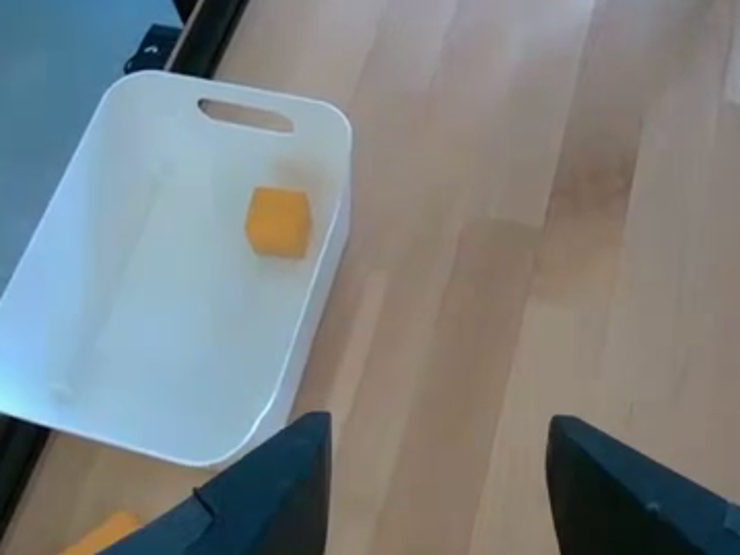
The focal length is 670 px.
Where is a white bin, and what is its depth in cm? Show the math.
Position in the image: (143, 349)
Edges: (111, 442), (230, 86)
Span in the image = √((230 - 111)² + (442 - 86)²) = 375 px
True span ≈ 21.1 cm
Distance = focal length × true span / span in the image = 670 × 21.1 / 375 = 37.7 cm
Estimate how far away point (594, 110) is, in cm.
44.6
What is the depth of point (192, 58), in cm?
47.1
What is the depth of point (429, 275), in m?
0.408
